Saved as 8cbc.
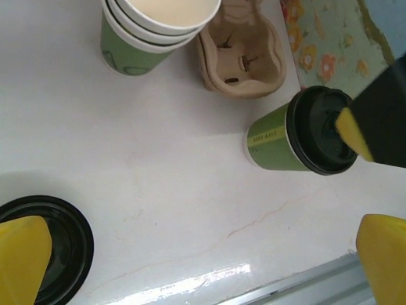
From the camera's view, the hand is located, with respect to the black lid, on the left.
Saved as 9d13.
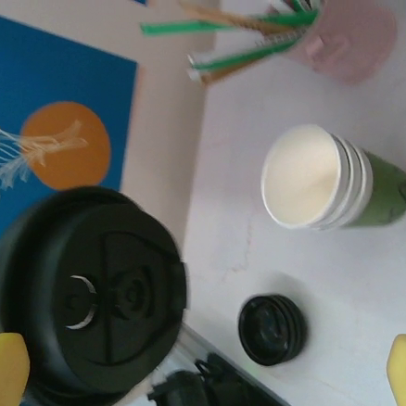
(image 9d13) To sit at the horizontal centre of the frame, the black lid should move right.
